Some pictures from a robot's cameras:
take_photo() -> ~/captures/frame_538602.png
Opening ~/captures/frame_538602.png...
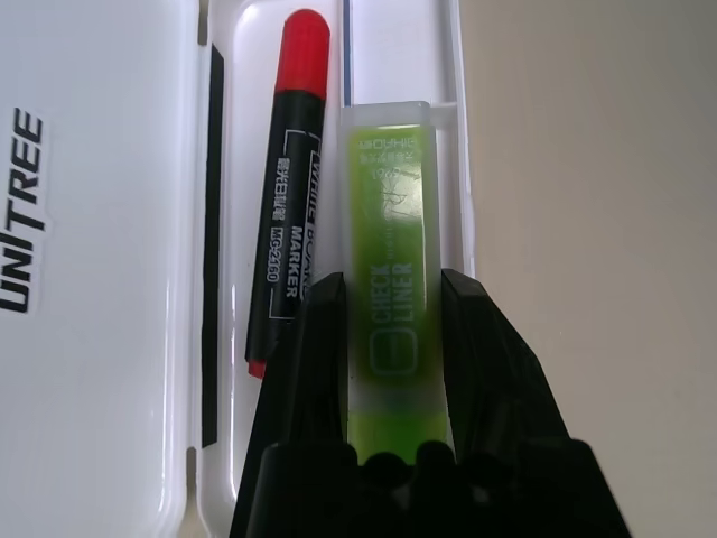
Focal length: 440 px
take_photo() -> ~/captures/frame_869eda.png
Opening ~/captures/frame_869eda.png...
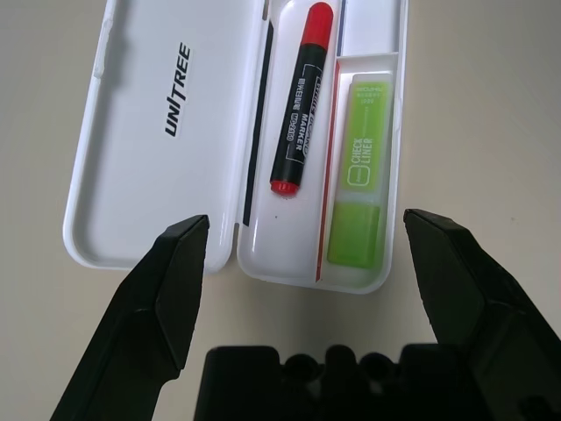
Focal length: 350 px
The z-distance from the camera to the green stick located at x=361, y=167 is 19 centimeters.
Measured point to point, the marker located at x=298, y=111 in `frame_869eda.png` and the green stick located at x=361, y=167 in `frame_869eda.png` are 5 centimeters apart.
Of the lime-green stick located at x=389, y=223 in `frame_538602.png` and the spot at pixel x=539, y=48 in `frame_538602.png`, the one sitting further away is the spot at pixel x=539, y=48 in `frame_538602.png`.
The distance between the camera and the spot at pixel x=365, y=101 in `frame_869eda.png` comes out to 20 centimeters.
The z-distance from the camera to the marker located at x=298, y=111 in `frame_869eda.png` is 20 centimeters.
